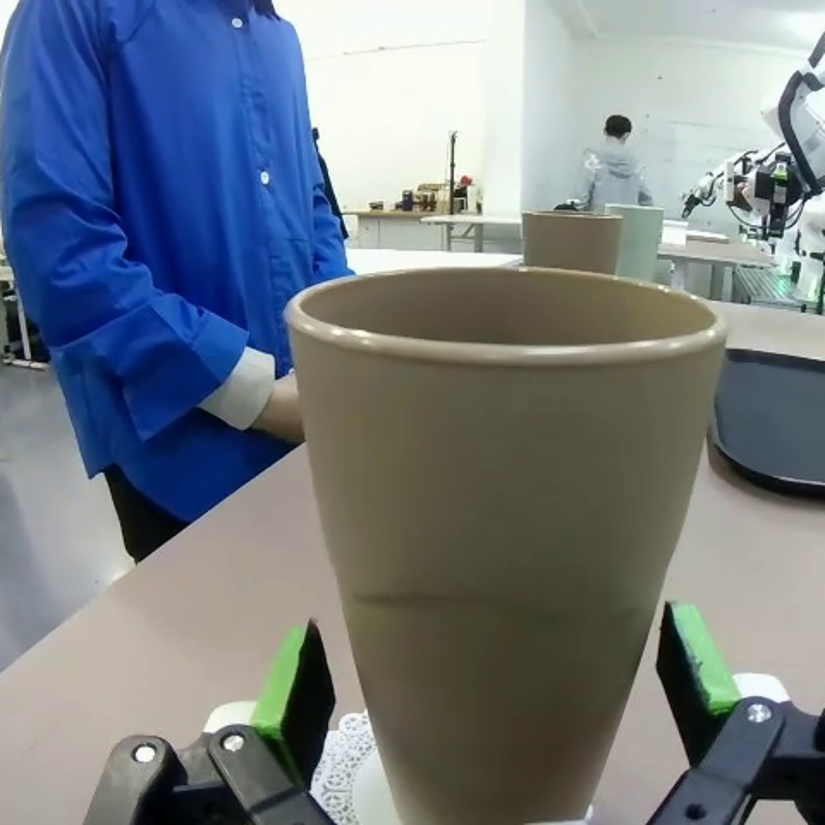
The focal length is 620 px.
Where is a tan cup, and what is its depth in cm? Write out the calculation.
Location: (580, 241)
Edge pixels: (525, 238), (619, 245)
Apparent size = √((619 - 525)² + (245 - 238)²) = 94 px
Real size ≈ 7.8 cm
Distance = focal length · real size / apparent size = 620 · 7.8 / 94 = 51.4 cm
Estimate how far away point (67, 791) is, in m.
0.15
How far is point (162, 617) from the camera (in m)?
0.25
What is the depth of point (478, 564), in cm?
8.9
